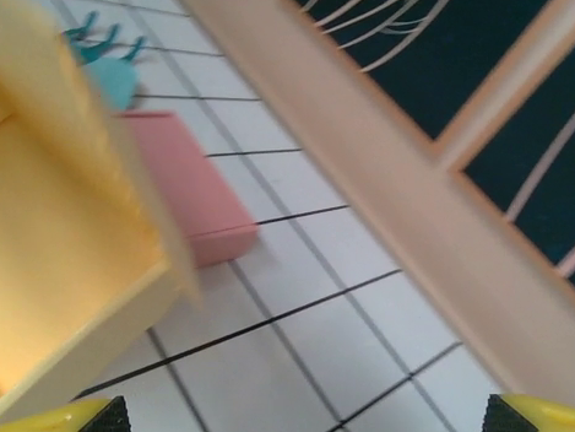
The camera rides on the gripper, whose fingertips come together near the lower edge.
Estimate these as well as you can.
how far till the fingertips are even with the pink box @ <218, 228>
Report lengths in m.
0.285m
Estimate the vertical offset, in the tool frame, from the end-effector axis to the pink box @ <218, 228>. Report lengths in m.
0.088m down
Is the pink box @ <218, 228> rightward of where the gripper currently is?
no
